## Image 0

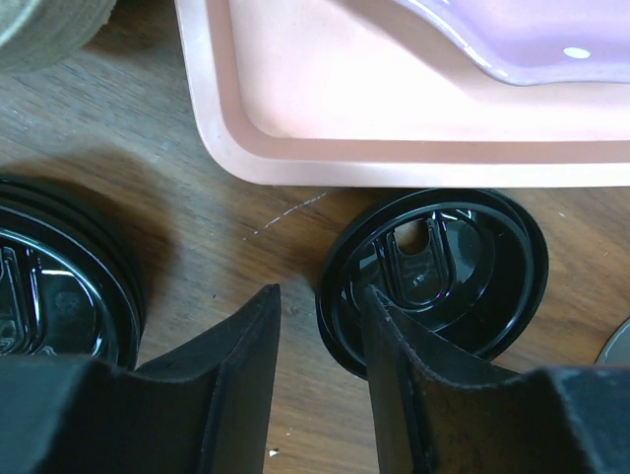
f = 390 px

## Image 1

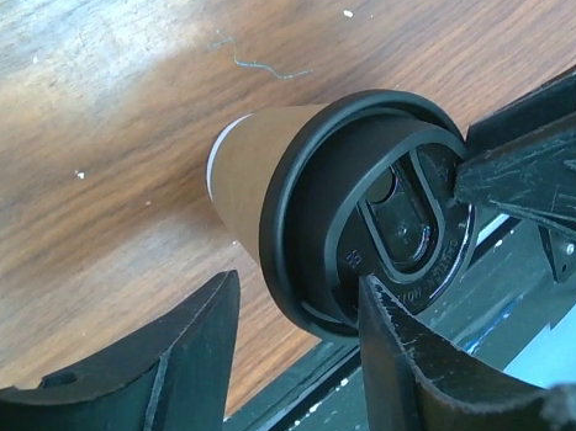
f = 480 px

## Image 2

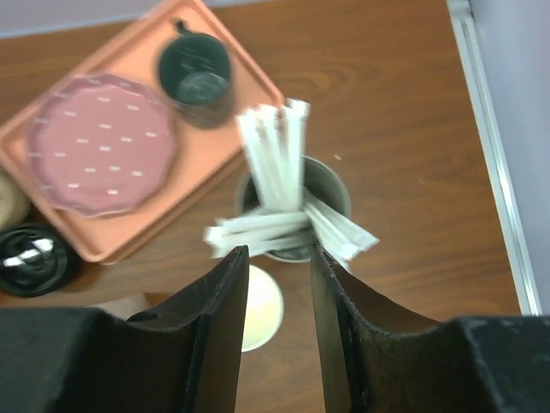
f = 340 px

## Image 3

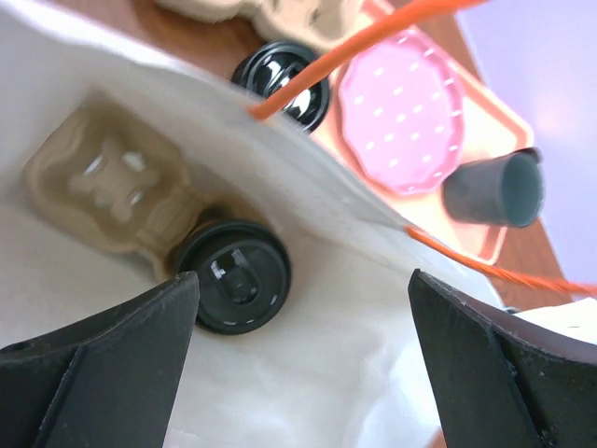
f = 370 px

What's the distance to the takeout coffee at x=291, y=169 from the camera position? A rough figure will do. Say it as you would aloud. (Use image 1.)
fourteen centimetres
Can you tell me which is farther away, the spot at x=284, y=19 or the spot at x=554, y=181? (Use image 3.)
the spot at x=554, y=181
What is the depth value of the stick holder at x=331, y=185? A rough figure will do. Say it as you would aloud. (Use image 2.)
thirty-four centimetres
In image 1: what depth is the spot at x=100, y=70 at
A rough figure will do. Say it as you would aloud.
twenty centimetres
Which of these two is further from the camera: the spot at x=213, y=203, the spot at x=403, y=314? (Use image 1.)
the spot at x=213, y=203
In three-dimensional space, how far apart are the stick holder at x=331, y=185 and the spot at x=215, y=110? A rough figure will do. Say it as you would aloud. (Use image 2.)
eighteen centimetres
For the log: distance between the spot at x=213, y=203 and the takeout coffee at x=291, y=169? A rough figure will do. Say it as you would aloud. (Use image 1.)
nine centimetres
